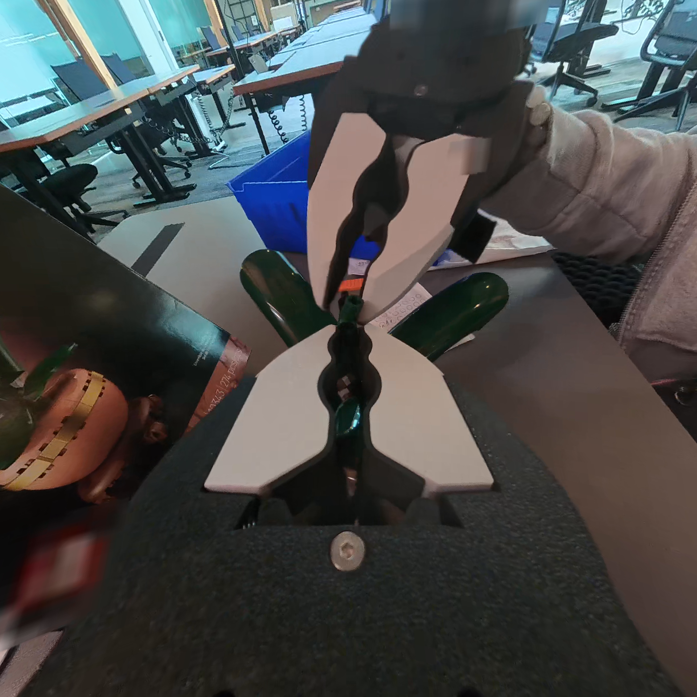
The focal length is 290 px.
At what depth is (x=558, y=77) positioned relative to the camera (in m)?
2.405

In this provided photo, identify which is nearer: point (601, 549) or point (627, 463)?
point (601, 549)

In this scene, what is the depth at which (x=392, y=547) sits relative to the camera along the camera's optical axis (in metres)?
0.050

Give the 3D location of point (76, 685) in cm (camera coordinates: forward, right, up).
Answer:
(3.8, -3.5, -4.4)

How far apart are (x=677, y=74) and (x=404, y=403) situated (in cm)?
349.0

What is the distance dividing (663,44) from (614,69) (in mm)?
1603

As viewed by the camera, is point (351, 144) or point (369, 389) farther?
point (351, 144)

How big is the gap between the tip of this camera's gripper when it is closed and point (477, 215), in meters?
0.093

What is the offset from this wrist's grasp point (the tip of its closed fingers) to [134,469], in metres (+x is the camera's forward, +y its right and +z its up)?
(0.026, -0.125, -0.080)

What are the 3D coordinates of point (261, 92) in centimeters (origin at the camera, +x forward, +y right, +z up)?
(138.7, -41.2, 121.3)

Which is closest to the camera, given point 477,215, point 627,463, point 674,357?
point 477,215

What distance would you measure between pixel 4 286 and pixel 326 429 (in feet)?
0.651

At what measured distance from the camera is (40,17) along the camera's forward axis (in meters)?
3.763

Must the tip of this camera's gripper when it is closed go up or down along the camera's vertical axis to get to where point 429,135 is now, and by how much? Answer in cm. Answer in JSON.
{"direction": "up", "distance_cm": 9.4}

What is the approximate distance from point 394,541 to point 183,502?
44mm

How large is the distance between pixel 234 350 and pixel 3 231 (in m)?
0.146

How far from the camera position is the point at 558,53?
226.3 centimetres

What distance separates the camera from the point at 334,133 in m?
0.136

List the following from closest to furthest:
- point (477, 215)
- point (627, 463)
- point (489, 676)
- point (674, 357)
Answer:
point (489, 676) < point (477, 215) < point (627, 463) < point (674, 357)

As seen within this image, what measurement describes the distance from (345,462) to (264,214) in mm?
366

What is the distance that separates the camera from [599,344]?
0.811 feet

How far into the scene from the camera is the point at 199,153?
3490 mm

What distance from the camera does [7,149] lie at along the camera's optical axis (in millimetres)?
1518

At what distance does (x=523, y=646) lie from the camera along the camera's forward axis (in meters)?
0.040

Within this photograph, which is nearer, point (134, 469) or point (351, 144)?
point (351, 144)

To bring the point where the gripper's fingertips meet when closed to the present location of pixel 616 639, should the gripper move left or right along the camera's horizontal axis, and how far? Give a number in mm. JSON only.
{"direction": "right", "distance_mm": 39}

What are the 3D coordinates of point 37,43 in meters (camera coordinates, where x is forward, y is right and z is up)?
(3.789, -4.033, 3.953)
